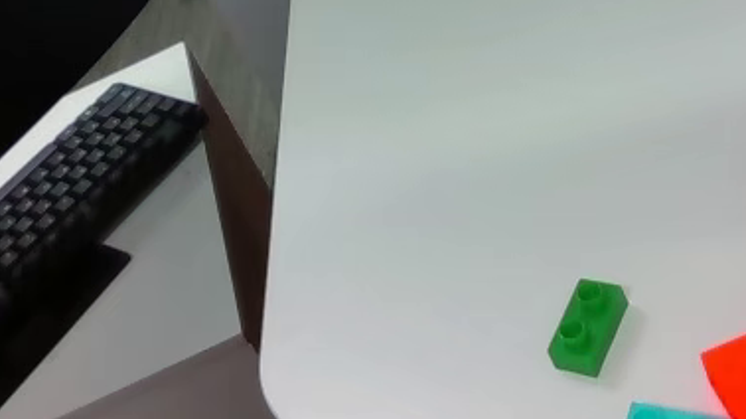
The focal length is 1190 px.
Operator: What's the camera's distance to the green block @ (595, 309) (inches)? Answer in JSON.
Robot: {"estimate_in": 15.8}
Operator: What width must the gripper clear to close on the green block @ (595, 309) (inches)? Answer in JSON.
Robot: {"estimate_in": 0.7}
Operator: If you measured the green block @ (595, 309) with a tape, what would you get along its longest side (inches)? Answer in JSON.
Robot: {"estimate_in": 1.3}
